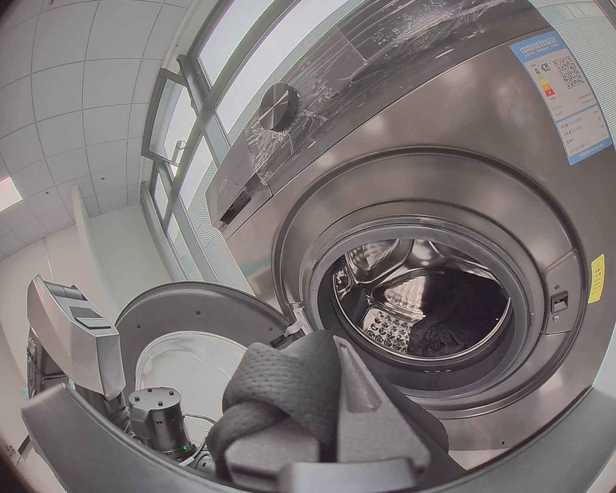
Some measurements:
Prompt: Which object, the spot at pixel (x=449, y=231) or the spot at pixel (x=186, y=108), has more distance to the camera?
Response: In this photo, of the spot at pixel (x=449, y=231) and the spot at pixel (x=186, y=108), the more distant one is the spot at pixel (x=186, y=108).

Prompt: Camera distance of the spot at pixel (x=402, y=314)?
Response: Relative to the camera, the spot at pixel (x=402, y=314) sits at a depth of 54.5cm.

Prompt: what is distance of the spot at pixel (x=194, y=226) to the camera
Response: The spot at pixel (x=194, y=226) has a depth from the camera of 243.2cm.

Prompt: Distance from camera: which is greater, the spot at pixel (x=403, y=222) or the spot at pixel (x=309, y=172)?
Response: In terms of distance to the camera, between the spot at pixel (x=403, y=222) and the spot at pixel (x=309, y=172) the larger belongs to the spot at pixel (x=309, y=172).

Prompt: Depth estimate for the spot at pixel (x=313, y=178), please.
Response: The z-distance from the camera to the spot at pixel (x=313, y=178) is 21.2cm.

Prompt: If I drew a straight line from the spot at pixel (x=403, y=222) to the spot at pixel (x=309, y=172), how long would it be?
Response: The spot at pixel (x=403, y=222) and the spot at pixel (x=309, y=172) are 11.7cm apart.

